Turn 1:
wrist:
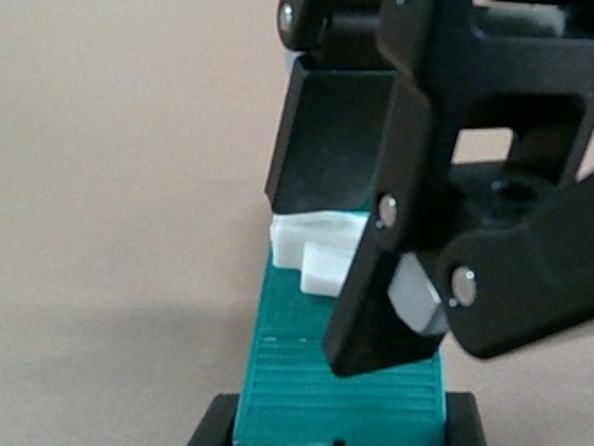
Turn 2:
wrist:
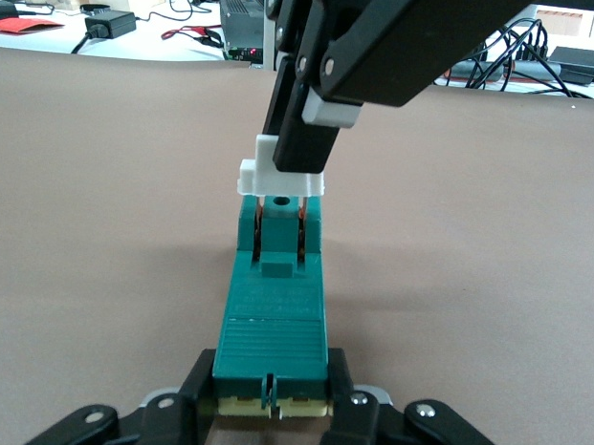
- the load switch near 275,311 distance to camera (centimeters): 15.3
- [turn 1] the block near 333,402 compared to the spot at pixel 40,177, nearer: block near 333,402
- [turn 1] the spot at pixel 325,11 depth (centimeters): 13.0
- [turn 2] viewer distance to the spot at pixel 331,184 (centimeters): 29.9
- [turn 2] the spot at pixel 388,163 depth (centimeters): 33.7
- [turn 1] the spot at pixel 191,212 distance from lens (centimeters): 22.9
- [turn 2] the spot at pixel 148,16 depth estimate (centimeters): 83.7
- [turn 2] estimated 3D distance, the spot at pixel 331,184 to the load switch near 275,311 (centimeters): 16.5
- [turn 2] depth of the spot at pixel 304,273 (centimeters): 17.1
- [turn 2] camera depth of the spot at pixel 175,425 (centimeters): 9.8
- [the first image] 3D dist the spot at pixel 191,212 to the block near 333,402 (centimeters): 10.5
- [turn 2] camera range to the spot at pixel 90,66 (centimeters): 50.0
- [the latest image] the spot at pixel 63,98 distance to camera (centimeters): 40.3
